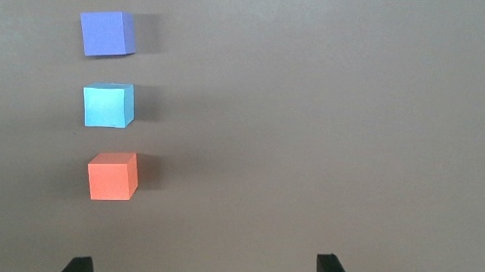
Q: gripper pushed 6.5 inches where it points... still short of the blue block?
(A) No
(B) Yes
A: (B)
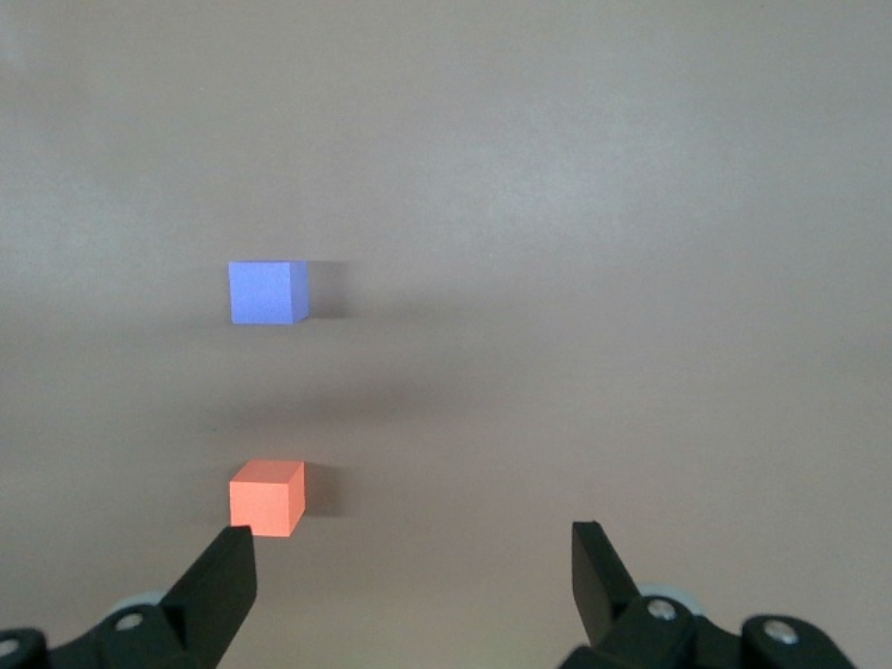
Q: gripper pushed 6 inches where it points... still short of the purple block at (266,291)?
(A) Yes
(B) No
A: (A)
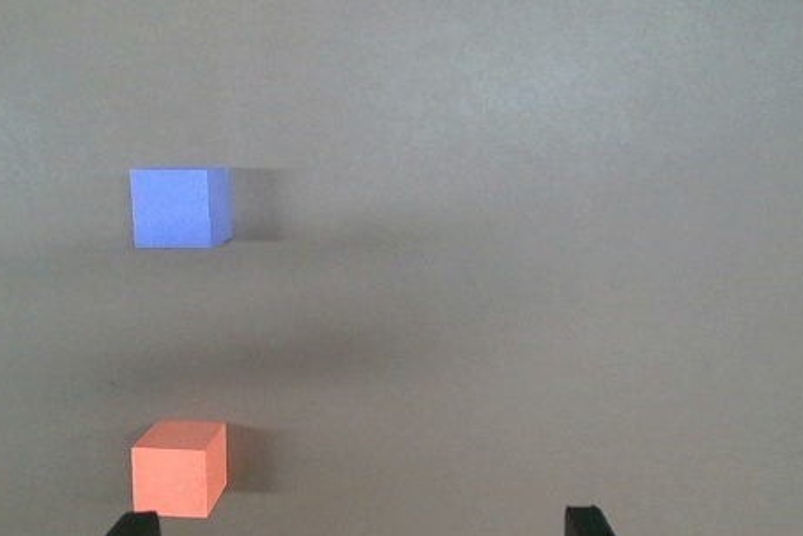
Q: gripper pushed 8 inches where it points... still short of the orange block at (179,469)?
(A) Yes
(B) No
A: (A)
